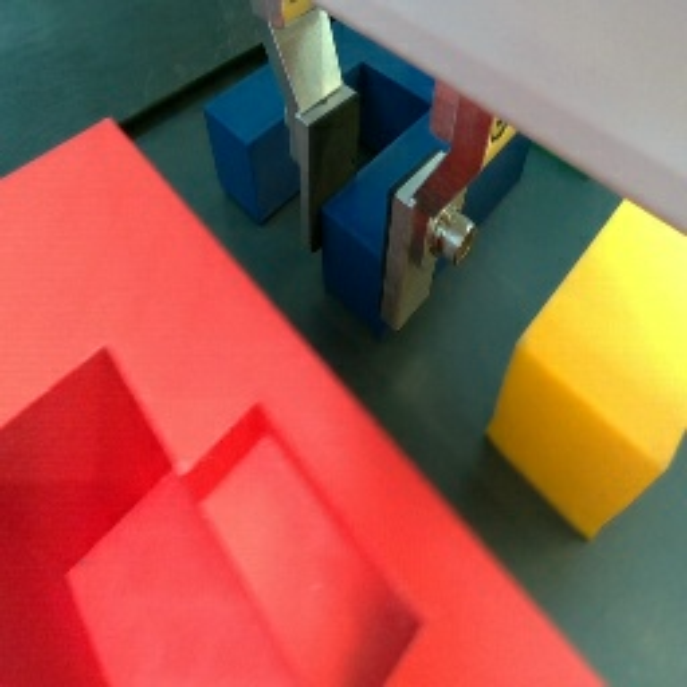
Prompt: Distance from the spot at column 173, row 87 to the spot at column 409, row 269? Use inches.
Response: approximately 7 in

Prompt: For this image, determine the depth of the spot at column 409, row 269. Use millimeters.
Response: approximately 128 mm

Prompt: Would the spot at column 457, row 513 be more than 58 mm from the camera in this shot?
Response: yes

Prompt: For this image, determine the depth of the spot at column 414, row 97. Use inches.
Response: approximately 7 in

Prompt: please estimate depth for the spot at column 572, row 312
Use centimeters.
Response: approximately 11 cm

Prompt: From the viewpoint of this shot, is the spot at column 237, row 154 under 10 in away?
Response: yes

